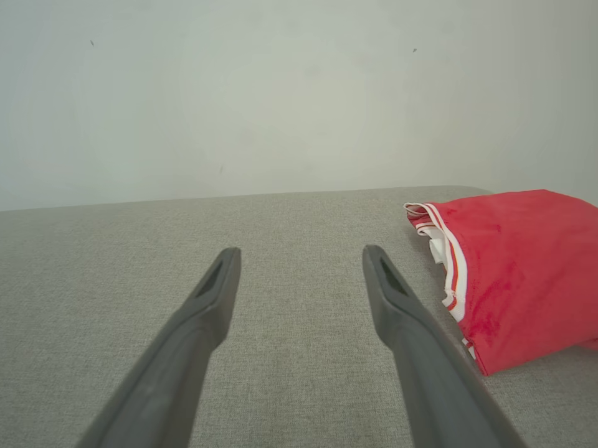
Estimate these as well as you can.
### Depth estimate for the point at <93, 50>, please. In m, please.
I'd estimate 0.561 metres.

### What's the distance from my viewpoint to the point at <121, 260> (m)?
I'd estimate 0.328 metres.

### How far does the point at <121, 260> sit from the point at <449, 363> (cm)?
About 34.4 centimetres apart.

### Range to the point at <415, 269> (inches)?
11.3 inches from the camera.

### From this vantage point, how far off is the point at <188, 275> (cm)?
Around 29.6 centimetres.

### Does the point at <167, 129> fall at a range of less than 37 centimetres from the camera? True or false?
false

